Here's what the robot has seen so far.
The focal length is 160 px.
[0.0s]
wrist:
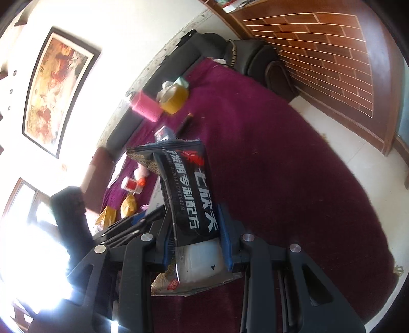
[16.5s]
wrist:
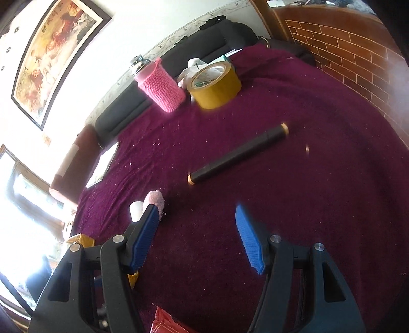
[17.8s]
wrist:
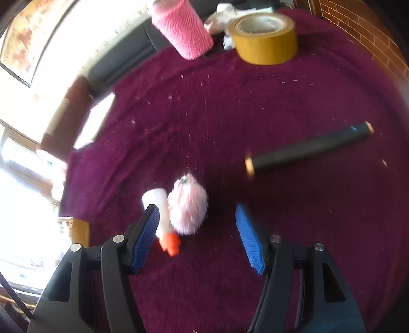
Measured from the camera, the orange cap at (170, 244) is 14.2 centimeters away.
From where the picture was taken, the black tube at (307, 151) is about 11.6 centimeters away.
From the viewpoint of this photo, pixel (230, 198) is 14.8 centimeters away.
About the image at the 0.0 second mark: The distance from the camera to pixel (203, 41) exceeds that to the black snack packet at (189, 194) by 100.6 centimeters.
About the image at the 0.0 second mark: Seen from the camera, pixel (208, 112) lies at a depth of 33.0 centimeters.
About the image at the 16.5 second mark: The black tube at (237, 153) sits 18.8 centimeters from the camera.
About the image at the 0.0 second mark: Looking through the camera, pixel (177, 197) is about 10.1 centimeters away.
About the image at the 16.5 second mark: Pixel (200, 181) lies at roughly 21.1 centimeters from the camera.
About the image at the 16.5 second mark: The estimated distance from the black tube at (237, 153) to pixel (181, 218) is 10.9 centimeters.
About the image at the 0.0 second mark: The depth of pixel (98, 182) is 158.9 centimeters.
